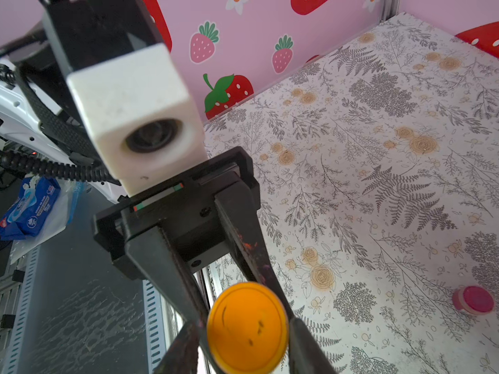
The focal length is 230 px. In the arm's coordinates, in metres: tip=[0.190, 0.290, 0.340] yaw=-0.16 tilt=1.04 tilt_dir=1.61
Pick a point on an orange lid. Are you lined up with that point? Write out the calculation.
Orange lid: pixel (247, 335)
Going straight down, the gripper lands at: (243, 334)
Gap right in the image ≈ 0.005 m
Gap up in the image ≈ -0.001 m
Image right, in the arm's axes = (cos(yaw), sin(yaw)) = (cos(-0.16), sin(-0.16)) = (0.987, -0.159)
Image up, in the arm's axes = (-sin(yaw), cos(yaw)) = (0.159, 0.987)
Move = gap right × image right + gap up × image up = 0.005 × (0.987, -0.159) + (-0.001) × (0.159, 0.987) = (0.005, -0.002) m
Goal = tip + move = (0.190, 0.290) + (0.005, -0.002) = (0.195, 0.288) m
Length of the move = √(0.005² + (-0.002)²) = 0.005 m
Lined up (within 0.02 m)? 0.005 < 0.02, so yes
